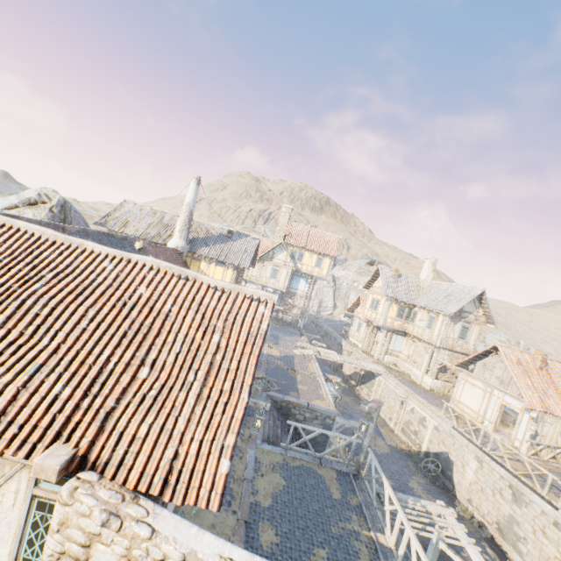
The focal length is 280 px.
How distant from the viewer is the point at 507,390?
61.4ft

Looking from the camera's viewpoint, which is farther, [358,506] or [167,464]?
[358,506]

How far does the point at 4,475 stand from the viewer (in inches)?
169

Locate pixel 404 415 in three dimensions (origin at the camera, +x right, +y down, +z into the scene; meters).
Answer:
(9.76, 10.58, 22.06)

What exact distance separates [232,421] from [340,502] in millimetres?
6759

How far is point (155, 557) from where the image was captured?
3.64m

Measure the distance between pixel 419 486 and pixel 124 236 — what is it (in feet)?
70.6

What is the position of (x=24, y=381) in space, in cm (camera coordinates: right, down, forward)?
(-439, 174, 482)

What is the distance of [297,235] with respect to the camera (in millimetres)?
36250

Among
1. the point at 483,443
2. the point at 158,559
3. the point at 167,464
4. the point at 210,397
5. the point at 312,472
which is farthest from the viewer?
the point at 483,443

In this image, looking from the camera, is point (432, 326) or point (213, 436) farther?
point (432, 326)

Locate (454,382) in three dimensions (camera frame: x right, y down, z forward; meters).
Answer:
(16.02, 9.40, 25.83)

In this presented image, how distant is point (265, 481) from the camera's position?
29.8ft

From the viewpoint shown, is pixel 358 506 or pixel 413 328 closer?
pixel 358 506

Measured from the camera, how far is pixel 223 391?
215 inches

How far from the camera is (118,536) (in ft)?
12.1

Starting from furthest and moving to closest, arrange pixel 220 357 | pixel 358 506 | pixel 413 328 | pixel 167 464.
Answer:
pixel 413 328
pixel 358 506
pixel 220 357
pixel 167 464

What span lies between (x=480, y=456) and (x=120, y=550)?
19090mm

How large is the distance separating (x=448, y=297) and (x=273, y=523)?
25.0 metres

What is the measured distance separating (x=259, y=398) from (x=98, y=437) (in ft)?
14.2

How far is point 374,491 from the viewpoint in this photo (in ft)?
31.2

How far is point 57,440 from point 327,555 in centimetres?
717

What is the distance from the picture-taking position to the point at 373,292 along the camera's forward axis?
31.4 meters
